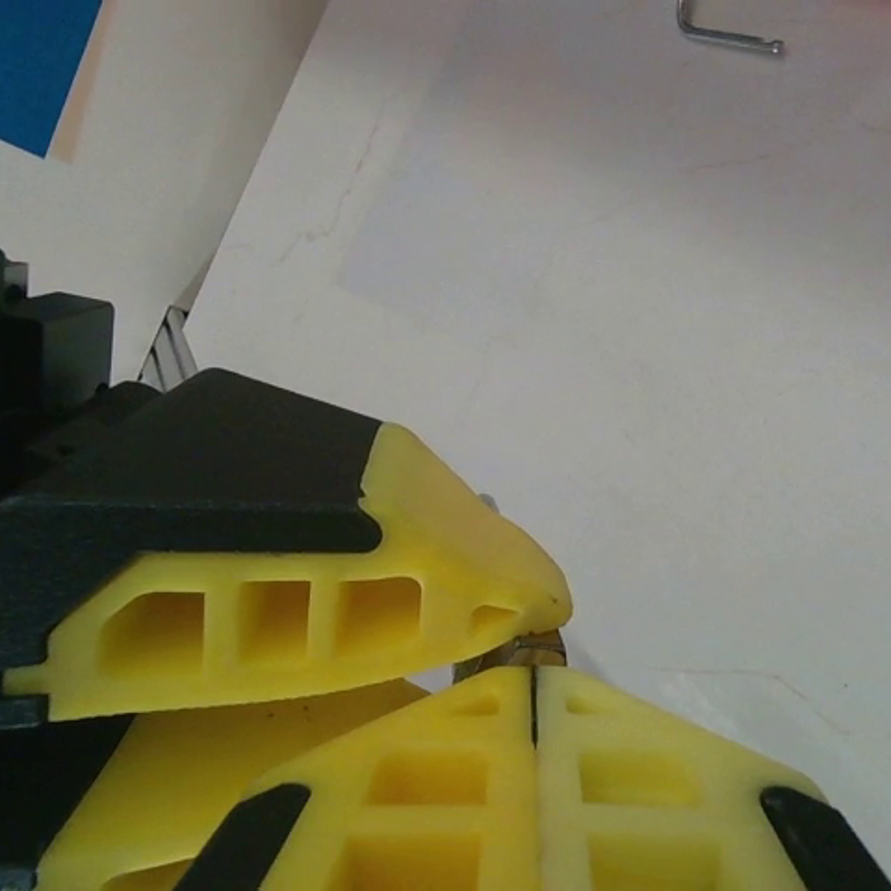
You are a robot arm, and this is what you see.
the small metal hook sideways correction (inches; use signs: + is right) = 2.5
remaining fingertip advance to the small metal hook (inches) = 7.5
